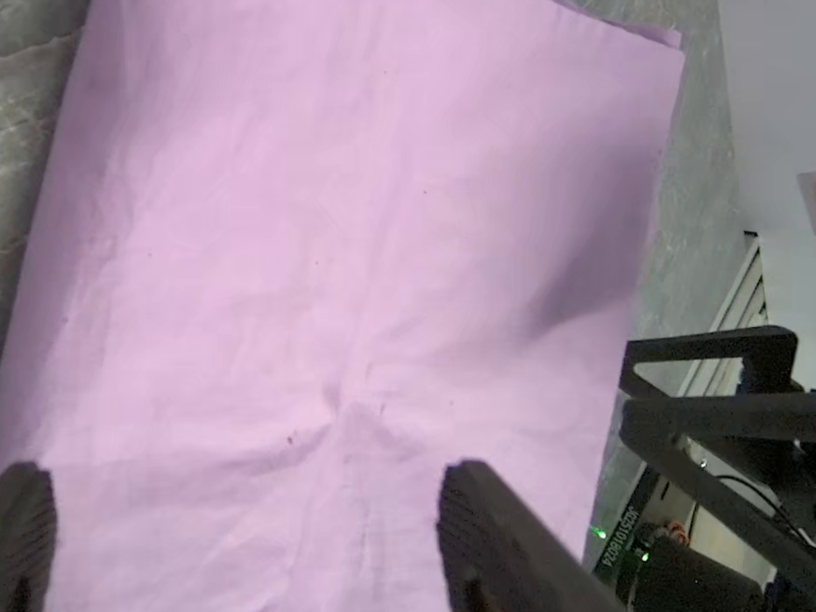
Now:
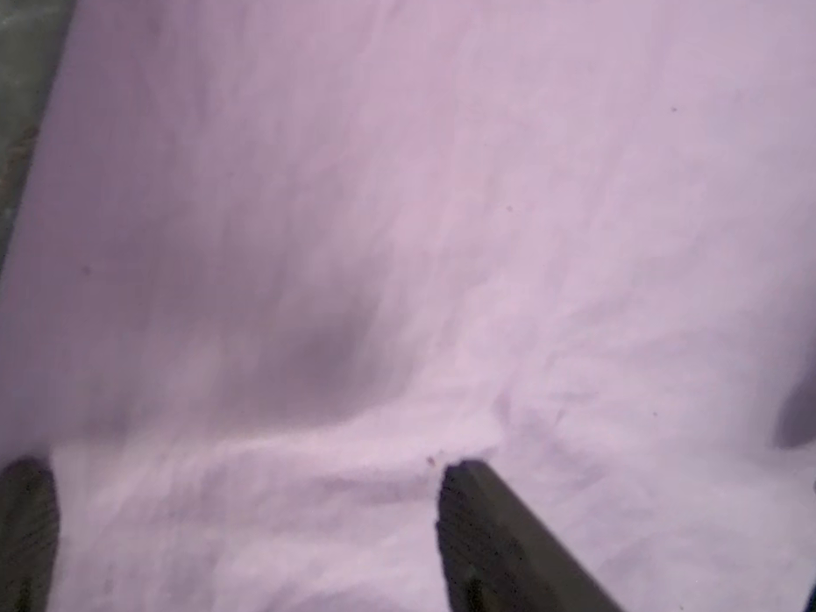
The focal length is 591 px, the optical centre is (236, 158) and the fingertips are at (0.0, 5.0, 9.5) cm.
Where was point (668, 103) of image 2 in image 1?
[420, 189]
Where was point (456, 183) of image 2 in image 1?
[281, 251]
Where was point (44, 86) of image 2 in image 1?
[25, 211]
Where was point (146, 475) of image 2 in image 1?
[109, 477]
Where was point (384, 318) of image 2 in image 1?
[248, 342]
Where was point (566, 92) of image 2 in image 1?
[343, 191]
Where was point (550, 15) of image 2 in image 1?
[327, 148]
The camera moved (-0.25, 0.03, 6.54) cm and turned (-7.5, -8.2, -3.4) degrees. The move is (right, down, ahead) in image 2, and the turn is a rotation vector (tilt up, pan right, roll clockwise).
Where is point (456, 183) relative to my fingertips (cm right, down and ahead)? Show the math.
In image 1: (281, 251)
Lens distortion: small
Without the rotation = (281, 251) rotated by (7.5, 8.2, 3.4) degrees = (363, 179)
Shift in x = 363 − 456 = -93 px
Pixels from centre = 363 − 236 = 127 px
Depth = (focal length × move right − pixels from centre × move ahead) ÷ shift = (591 × (-0.25) − 127 × 6.54) ÷ (-93) = (-147.75 − 830.58) ÷ (-93) = -978.33 ÷ (-93) = 10.5 cm
Right of the camera = (x − centre x) × depth ÷ focal length = (456 − 236) × 10.5 ÷ 591 = 3.9 cm
Down from the camera = (y − centre y) × depth ÷ focal length = (183 − 158) × 10.5 ÷ 591 = 0.4 cm
From the fingertips = (right, down, depth) − fingertips = (3.9, 0.4, 10.5) − (0.0, 5.0, 9.5) = (3.9, -4.6, 1.0) cm
Between the fingers? no
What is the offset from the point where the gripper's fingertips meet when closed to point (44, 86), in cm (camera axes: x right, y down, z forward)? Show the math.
In image 1: (25, 211)
Lens distortion: small
Without the rotation = (25, 211) rotated by (7.5, 8.2, 3.4) degrees = (116, 123)
Shift in x = 116 − 44 = 72 px
Pixels from centre = 116 − 236 = -120 px
Depth = (focal length × move right − pixels from centre × move ahead) ÷ shift = (591 × (-0.25) − (-120) × 6.54) ÷ 72 = (-147.75 − (-784.8)) ÷ 72 = 637.05 ÷ 72 = 8.8 cm
Right of the camera = (x − centre x) × depth ÷ focal length = (44 − 236) × 8.8 ÷ 591 = -2.9 cm
Down from the camera = (y − centre y) × depth ÷ focal length = (86 − 158) × 8.8 ÷ 591 = -1.1 cm
From the fingertips = (right, down, depth) − fingertips = (-2.9, -1.1, 8.8) − (0.0, 5.0, 9.5) = (-2.9, -6.1, -0.7) cm
Between the fingers? no
